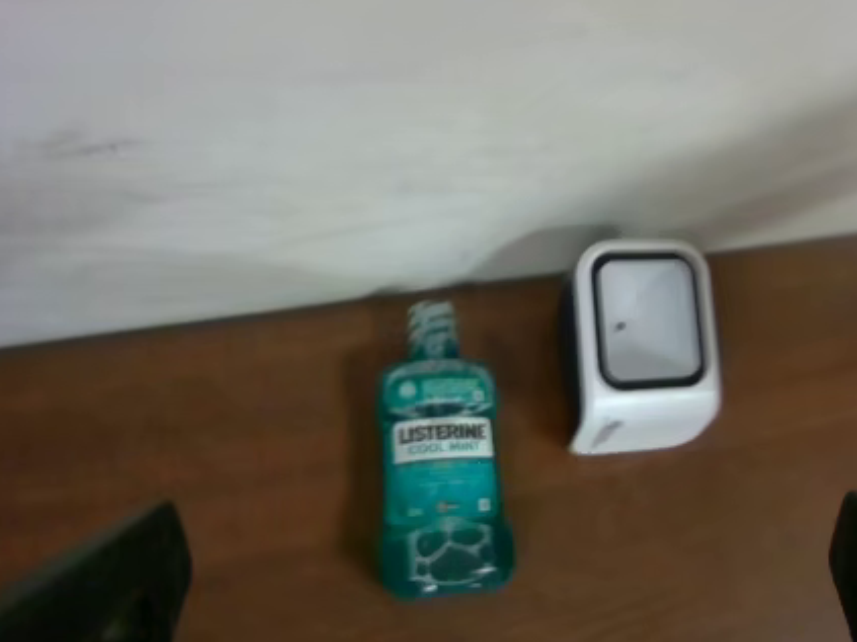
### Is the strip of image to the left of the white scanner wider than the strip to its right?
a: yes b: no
a

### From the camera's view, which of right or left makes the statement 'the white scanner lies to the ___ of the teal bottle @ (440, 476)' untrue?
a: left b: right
a

